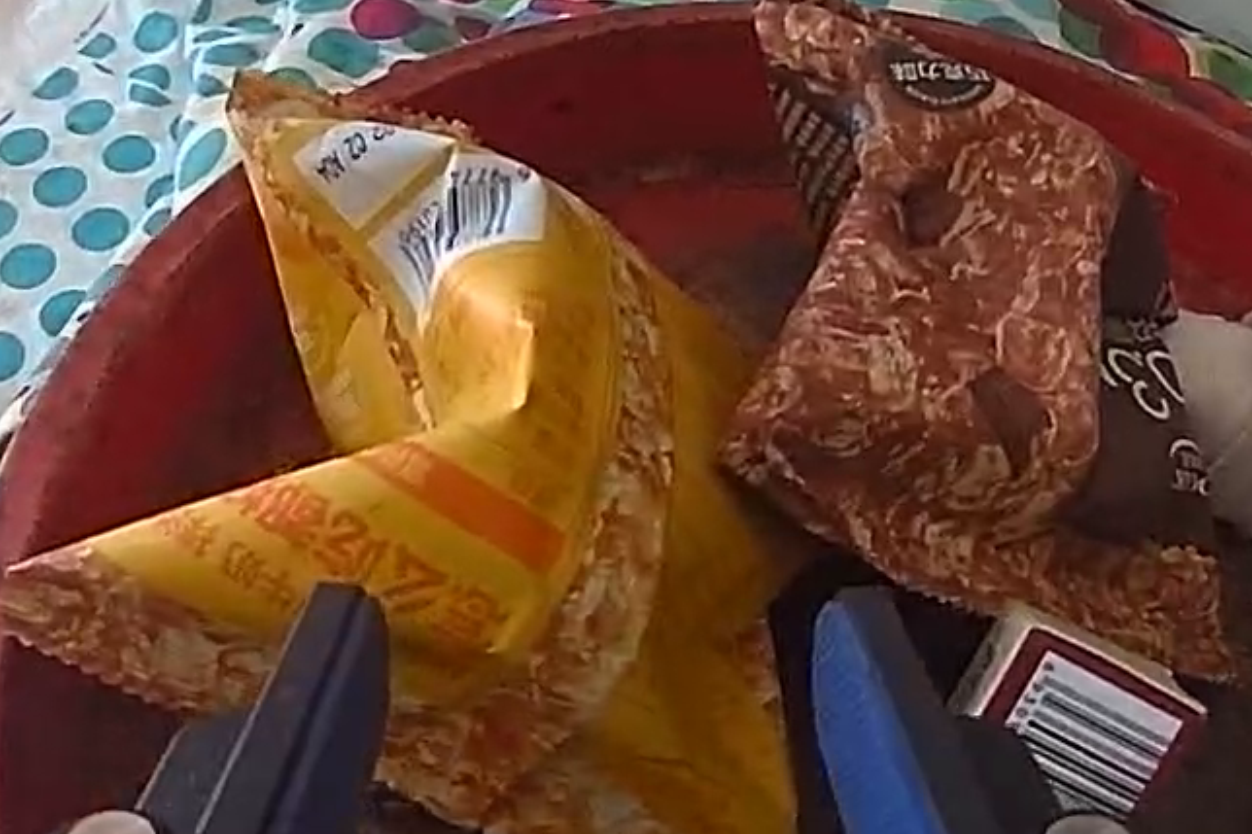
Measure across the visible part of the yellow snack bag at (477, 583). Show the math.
Physical size ≈ 8.2 cm
Edge pixels: (383, 771), (642, 260)
Size in pixels = √((642 − 383)² + (771 − 260)²) = 573 px
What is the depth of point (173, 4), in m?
0.54
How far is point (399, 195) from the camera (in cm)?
17.0
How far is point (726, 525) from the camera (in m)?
0.16
